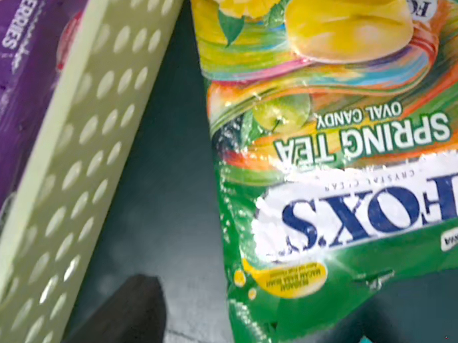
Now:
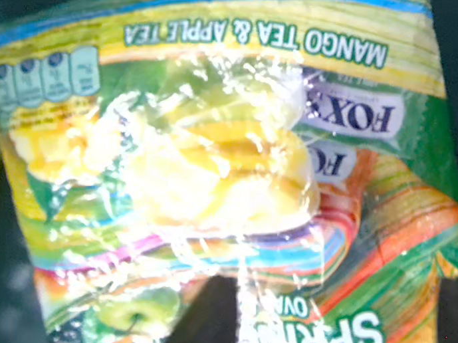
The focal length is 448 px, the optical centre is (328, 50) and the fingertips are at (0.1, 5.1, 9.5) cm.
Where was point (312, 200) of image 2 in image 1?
[408, 32]
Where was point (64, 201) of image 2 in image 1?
[241, 31]
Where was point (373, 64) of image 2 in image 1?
out of view
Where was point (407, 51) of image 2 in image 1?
out of view
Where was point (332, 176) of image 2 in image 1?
[421, 16]
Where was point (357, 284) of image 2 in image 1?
[434, 95]
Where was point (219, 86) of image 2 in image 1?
out of view
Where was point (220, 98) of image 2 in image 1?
out of view
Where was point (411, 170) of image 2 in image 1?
out of view
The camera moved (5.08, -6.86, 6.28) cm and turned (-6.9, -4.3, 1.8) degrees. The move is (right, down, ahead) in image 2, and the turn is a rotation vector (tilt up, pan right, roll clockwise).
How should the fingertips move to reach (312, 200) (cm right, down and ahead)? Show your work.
Match in image 1: (408, 32)
Lens distortion: small
With the camera's turn undone = (408, 32) rotated by (6.9, 4.3, -1.8) degrees = (443, -26)
Parallax in y = -26 - 200 = -226 px
Pixels from centre = -26 - 50 = -76 px
Depth = (focal length * move down - pixels from centre * move ahead) / parallax = (448 * (-6.86) - (-76) * 6.28) / (-226) = (-3073.28 - (-477.28)) / (-226) = -2596 / (-226) = 11.5 cm
Right of the camera ≈ -0.4 cm
Down from the camera ≈ 3.6 cm
Offset = (right, down, depth) - fingertips = (-0.4, 3.6, 11.5) - (0.1, 5.1, 9.5) = (-0.5, -1.5, 2.0) cm
Between the fingers? no
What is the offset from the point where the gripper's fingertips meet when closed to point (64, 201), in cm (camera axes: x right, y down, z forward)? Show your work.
Match in image 1: (241, 31)
Lens distortion: small
With the camera's turn undone = (241, 31) rotated by (6.9, 4.3, -1.8) degrees = (273, -21)
Parallax in y = -21 - 201 = -222 px
Pixels from centre = -21 - 50 = -71 px
Depth = (focal length * move down - pixels from centre * move ahead) / parallax = (448 * (-6.86) - (-71) * 6.28) / (-222) = (-3073.28 - (-445.88)) / (-222) = -2627.4 / (-222) = 11.8 cm
Right of the camera ≈ -7.0 cm
Down from the camera ≈ 3.7 cm
Offset = (right, down, depth) - fingertips = (-7.0, 3.7, 11.8) - (0.1, 5.1, 9.5) = (-7.1, -1.4, 2.3) cm
Between the fingers? no
